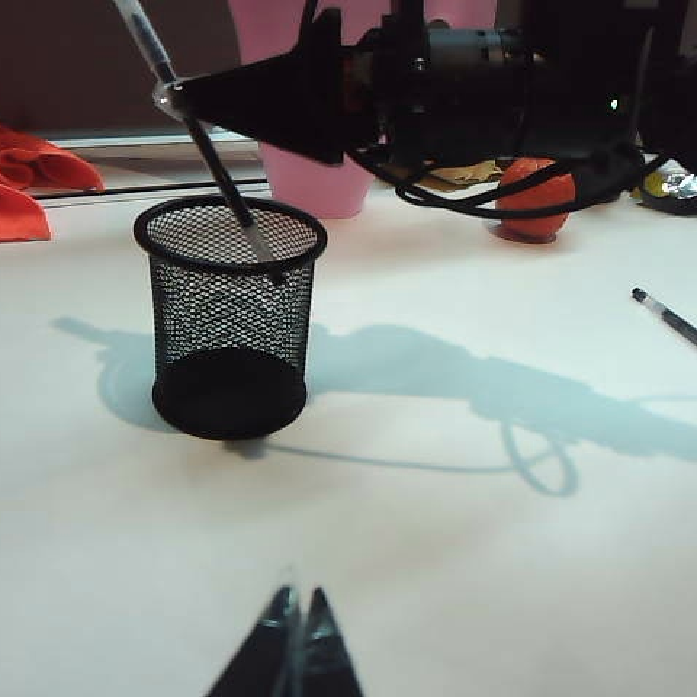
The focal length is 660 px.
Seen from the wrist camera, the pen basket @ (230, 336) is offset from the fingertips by 2 inches to the left.
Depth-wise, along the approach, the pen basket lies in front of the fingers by 8 inches.
